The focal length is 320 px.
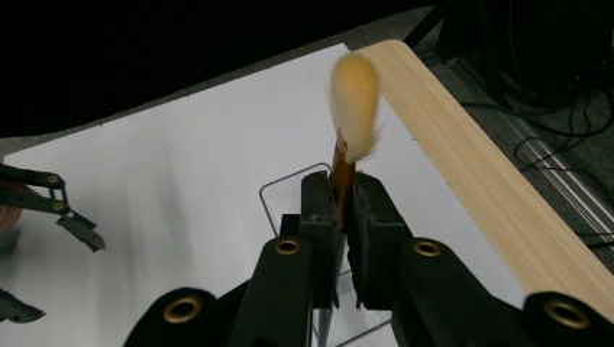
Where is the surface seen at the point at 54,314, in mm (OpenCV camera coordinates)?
(-255, 143, 316)

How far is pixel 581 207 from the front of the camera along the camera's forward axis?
1.096 metres

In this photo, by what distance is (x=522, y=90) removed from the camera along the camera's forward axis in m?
1.284

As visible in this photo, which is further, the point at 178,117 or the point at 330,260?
the point at 178,117

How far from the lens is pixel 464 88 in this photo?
1.365 m

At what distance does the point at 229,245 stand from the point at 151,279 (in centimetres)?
8.7

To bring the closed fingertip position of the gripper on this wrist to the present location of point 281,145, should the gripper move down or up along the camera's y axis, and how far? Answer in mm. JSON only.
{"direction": "up", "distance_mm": 42}

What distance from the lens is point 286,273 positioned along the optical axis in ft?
0.203

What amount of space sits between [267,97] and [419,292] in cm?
40.7

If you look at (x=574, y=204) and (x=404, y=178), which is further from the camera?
(x=574, y=204)

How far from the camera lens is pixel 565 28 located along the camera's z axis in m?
1.067

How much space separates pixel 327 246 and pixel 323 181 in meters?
0.027

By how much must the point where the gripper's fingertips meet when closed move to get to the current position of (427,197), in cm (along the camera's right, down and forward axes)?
(12.7, 2.0, 23.9)

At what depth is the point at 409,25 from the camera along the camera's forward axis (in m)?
1.418

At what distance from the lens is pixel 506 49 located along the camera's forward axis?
1.238 meters

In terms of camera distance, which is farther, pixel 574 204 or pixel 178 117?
pixel 574 204

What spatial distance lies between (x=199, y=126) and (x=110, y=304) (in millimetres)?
229

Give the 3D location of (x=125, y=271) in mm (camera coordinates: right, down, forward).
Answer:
(-193, 104, 333)

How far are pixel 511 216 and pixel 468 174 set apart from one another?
6.7 centimetres

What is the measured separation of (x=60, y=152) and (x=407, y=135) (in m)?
0.450

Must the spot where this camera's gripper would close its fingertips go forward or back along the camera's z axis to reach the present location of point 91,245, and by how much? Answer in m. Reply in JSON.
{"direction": "forward", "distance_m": 0.144}

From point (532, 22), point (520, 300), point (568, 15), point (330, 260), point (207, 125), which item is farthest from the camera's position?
point (532, 22)

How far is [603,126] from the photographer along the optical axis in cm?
125.5

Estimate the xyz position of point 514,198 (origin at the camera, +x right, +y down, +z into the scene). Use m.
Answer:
(0.246, 0.030, 0.369)

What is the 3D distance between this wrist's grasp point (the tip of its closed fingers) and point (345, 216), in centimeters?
1.7

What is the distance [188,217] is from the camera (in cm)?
35.8

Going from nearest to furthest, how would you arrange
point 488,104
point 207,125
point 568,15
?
point 207,125, point 568,15, point 488,104
